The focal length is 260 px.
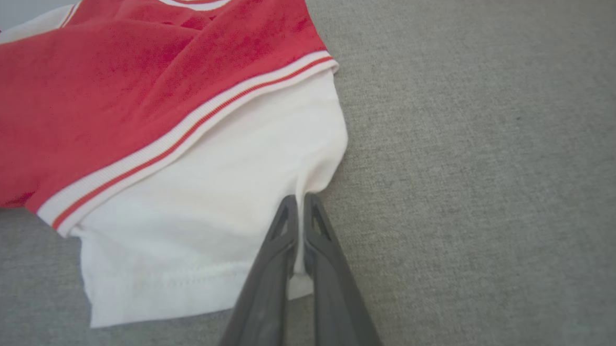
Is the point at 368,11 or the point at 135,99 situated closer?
the point at 135,99

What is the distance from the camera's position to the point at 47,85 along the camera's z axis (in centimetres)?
14.0

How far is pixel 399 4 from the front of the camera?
0.170 metres

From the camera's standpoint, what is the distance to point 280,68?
14.4 cm

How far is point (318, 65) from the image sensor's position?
0.145 meters

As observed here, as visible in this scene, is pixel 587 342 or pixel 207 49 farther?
pixel 207 49

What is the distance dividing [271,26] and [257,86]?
43 millimetres

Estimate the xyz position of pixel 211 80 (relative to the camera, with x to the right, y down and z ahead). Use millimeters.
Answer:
(-53, -51, 141)

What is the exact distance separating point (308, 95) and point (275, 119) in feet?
0.081

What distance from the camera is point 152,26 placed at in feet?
0.488

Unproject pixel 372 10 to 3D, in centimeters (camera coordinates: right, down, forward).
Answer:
(4.3, -10.8, 16.9)

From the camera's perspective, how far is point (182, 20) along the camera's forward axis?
0.167 metres

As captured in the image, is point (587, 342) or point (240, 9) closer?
point (587, 342)

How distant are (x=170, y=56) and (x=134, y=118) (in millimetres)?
42

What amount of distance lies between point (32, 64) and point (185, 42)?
0.091 m

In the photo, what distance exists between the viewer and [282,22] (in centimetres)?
15.5

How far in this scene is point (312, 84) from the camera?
141 millimetres

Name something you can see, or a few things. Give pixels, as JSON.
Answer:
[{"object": "white sleeve", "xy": [210, 196]}]
